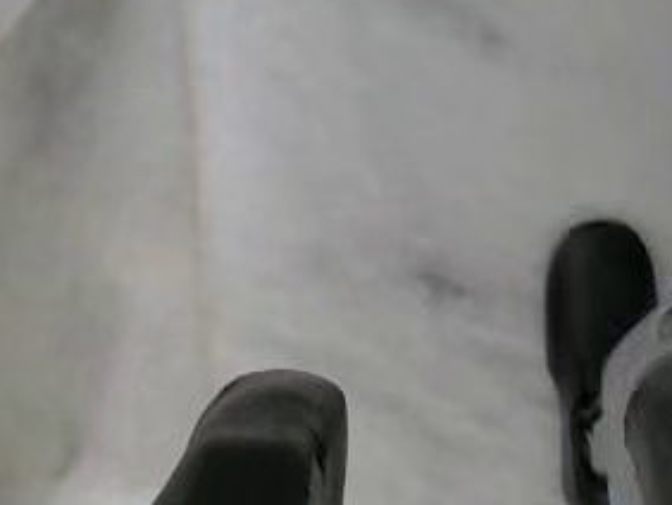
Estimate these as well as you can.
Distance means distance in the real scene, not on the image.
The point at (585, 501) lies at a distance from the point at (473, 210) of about 19.4 cm.
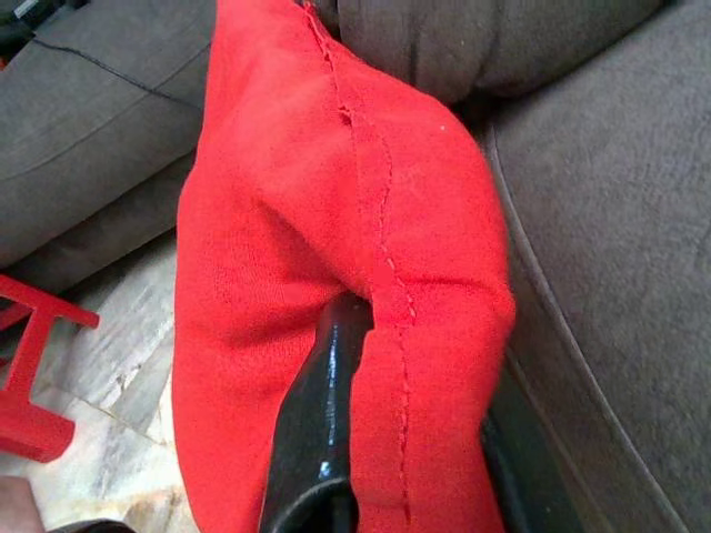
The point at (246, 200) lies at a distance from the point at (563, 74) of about 12.9 cm.
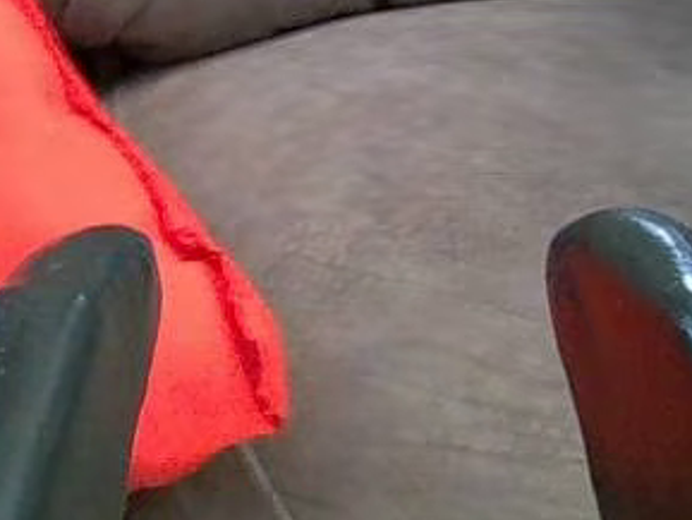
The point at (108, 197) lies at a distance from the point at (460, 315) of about 10.9 cm.
